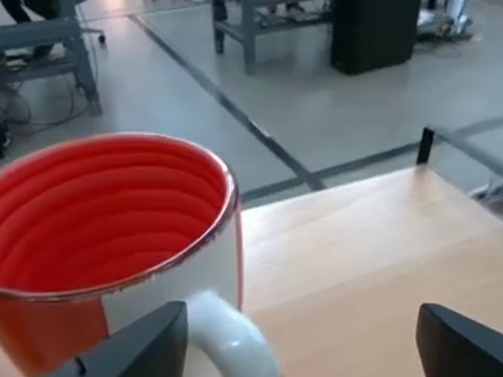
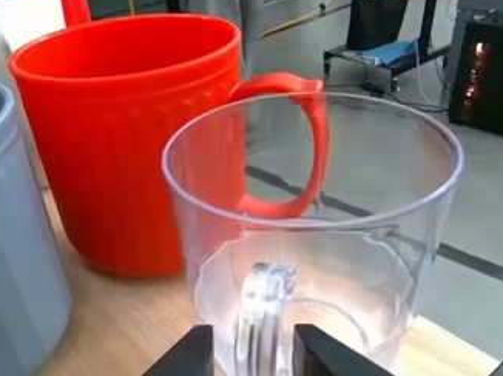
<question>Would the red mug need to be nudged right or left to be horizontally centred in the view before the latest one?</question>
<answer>right</answer>
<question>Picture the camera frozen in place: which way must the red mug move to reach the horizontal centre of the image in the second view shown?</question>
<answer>right</answer>
